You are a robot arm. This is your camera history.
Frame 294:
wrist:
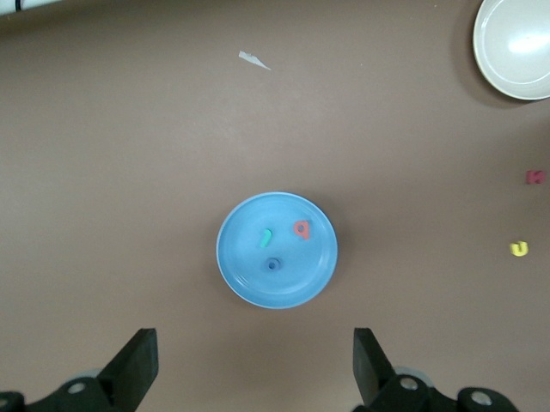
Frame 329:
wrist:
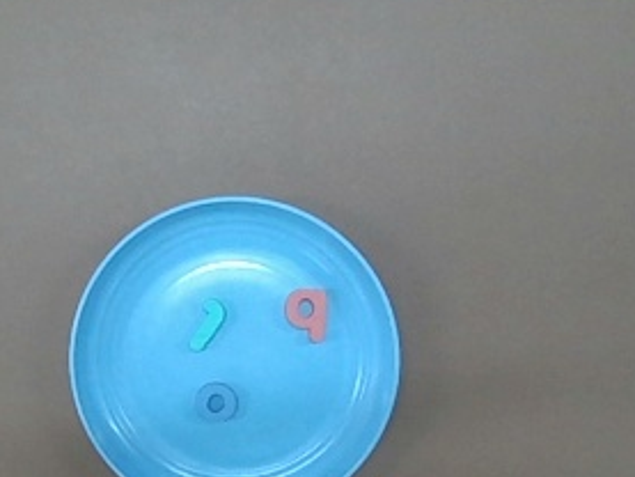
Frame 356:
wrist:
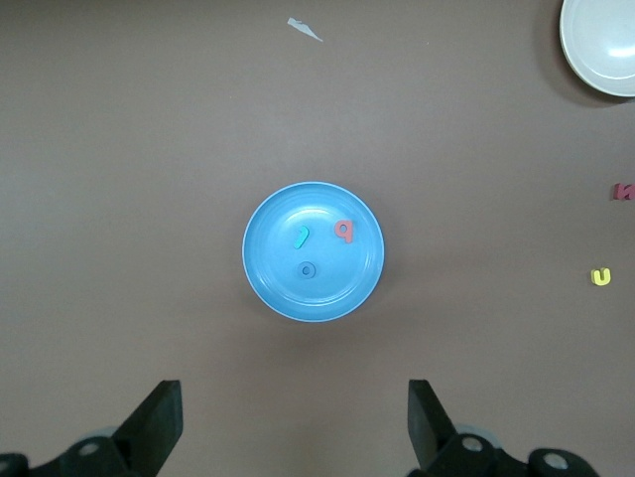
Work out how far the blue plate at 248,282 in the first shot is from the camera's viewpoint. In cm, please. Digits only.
56.5

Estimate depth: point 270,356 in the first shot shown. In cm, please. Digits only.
59.8

